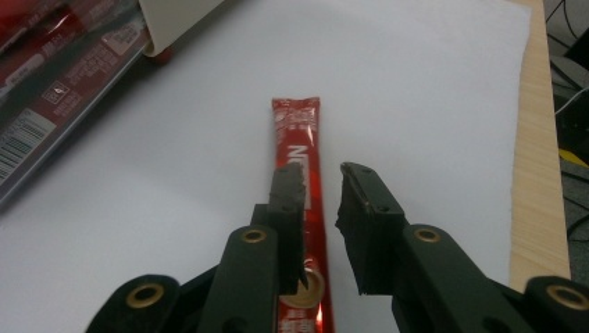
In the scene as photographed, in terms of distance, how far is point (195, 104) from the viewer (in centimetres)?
16.9

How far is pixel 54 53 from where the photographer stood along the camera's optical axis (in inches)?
4.74

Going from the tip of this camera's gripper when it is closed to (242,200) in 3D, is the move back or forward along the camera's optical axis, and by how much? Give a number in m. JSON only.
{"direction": "forward", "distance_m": 0.025}

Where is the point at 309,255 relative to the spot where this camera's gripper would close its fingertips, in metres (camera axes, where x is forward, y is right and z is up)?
(-0.021, -0.004, -0.021)

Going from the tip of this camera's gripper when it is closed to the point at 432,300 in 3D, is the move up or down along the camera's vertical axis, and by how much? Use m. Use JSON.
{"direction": "down", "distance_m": 0.017}

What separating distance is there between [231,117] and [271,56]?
6.0 cm

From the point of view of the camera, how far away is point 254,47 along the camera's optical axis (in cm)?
20.3

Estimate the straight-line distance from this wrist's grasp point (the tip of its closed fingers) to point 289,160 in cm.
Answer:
2.8

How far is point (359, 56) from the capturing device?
207 millimetres

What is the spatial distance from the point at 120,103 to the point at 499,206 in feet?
0.672

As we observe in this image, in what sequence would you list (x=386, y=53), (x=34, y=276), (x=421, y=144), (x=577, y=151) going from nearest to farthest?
(x=34, y=276) → (x=421, y=144) → (x=386, y=53) → (x=577, y=151)

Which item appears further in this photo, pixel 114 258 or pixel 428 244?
pixel 114 258

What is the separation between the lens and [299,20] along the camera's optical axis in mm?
227

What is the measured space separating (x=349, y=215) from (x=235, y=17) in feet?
0.630

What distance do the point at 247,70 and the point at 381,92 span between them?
0.277 ft

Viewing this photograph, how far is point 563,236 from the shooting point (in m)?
0.154

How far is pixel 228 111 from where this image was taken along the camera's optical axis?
0.168 m

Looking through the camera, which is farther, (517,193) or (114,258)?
(517,193)

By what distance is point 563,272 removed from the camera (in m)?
0.142

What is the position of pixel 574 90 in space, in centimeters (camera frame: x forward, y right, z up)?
(128.2, 119.7, 32.3)

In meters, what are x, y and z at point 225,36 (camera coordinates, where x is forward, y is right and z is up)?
(0.208, -0.047, 0.090)

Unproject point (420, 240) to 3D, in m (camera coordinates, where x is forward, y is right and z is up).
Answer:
(0.068, 0.028, -0.017)

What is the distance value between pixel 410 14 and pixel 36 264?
0.284m

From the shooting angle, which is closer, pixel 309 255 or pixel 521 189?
pixel 309 255

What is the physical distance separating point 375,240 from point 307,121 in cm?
8.8

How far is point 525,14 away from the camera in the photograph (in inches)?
10.25

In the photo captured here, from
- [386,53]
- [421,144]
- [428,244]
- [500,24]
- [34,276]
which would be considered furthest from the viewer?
[500,24]
